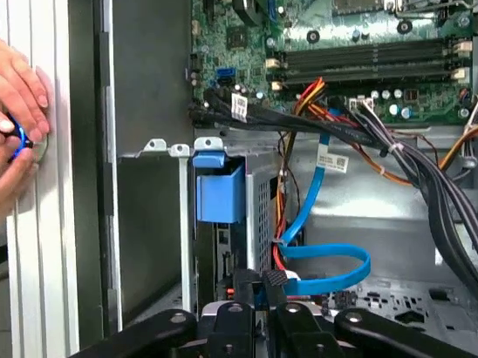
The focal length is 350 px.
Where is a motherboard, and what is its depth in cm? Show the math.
Pixel: (371, 16)
Opposite edges: (191, 33), (473, 33)
Size in pixels = 473 - 191 = 282 px
Physical size ≈ 24.3 cm
Depth = focal length · physical size / size in pixels = 350 · 24.3 / 282 = 30.2 cm
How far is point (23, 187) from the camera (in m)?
0.42
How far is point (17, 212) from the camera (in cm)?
45.9
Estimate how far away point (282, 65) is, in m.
0.31
